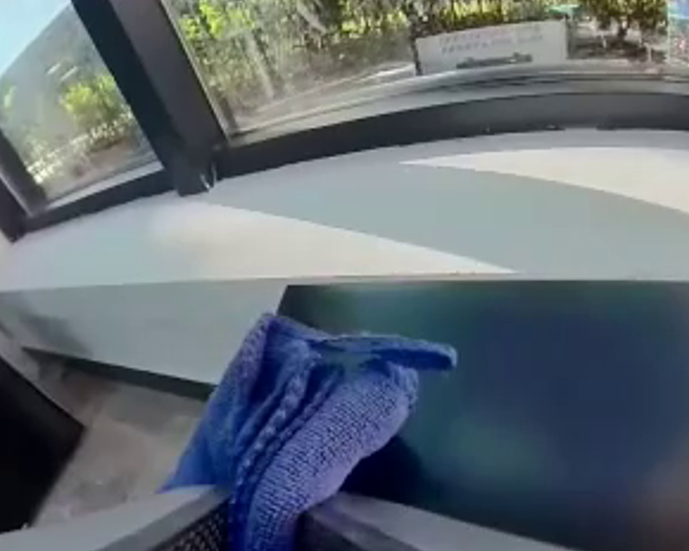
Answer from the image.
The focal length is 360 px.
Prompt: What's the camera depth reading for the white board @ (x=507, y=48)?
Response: The white board @ (x=507, y=48) has a depth from the camera of 0.519 m.

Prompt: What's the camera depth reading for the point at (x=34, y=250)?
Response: The point at (x=34, y=250) has a depth from the camera of 0.768 m.

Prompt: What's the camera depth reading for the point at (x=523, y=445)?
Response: The point at (x=523, y=445) has a depth from the camera of 0.115 m.

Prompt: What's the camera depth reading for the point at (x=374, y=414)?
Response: The point at (x=374, y=414) has a depth from the camera of 0.099 m.

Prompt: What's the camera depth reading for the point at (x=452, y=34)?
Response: The point at (x=452, y=34) has a depth from the camera of 0.523 m.

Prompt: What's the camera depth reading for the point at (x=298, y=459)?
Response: The point at (x=298, y=459) has a depth from the camera of 0.088 m.

